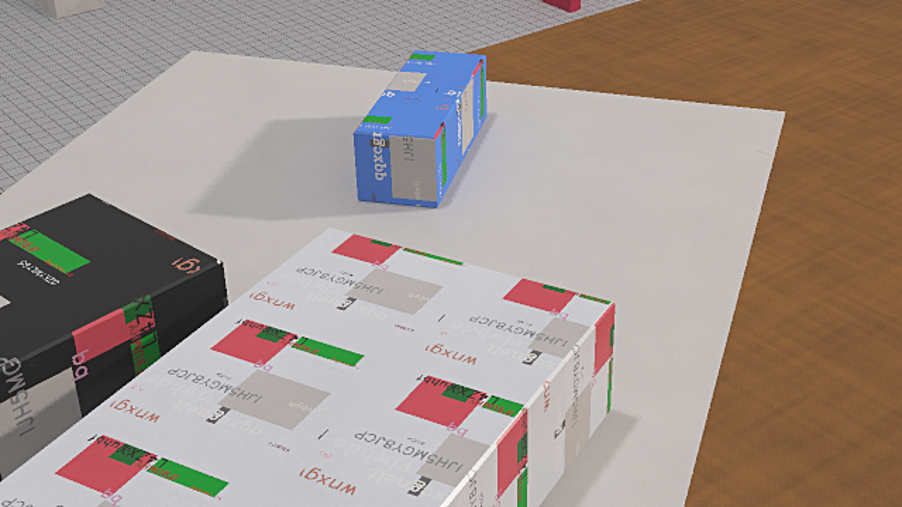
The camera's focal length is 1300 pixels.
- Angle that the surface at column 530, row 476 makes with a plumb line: 0 degrees
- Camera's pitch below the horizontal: 30 degrees
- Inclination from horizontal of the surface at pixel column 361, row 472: 0 degrees
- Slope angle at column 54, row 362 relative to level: 90 degrees
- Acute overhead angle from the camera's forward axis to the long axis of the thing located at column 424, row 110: 15 degrees
